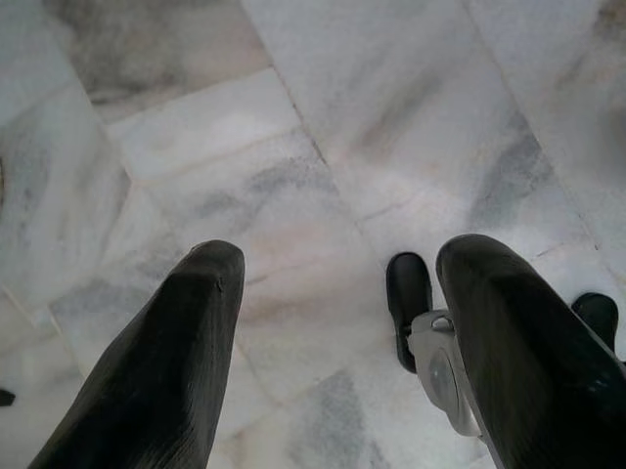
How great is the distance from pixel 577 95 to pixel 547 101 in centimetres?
4.8

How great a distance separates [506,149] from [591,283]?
25.6 centimetres

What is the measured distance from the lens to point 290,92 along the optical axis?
25.64 inches

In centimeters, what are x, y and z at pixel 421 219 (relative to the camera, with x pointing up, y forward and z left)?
(2.6, 64.3, -16.3)

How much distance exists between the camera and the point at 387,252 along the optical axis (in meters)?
0.646

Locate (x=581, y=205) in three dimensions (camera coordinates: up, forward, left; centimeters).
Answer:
(4.8, 63.8, -41.9)

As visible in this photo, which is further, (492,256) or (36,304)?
(36,304)

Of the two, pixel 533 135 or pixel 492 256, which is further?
pixel 533 135

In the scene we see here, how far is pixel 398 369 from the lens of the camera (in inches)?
25.48

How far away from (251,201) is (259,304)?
170 millimetres

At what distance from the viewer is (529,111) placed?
63.9 cm

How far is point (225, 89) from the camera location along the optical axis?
0.657 m

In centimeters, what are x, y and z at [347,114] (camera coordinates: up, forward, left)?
(19.7, 64.7, -4.5)

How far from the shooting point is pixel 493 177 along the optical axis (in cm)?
64.1

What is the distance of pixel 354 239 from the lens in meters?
0.648

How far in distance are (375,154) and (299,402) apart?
1.389ft

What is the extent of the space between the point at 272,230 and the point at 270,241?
0.020 metres

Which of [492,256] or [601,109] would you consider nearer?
[492,256]

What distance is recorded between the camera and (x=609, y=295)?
0.638 metres

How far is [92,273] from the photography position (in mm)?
675

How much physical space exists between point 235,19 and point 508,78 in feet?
1.495
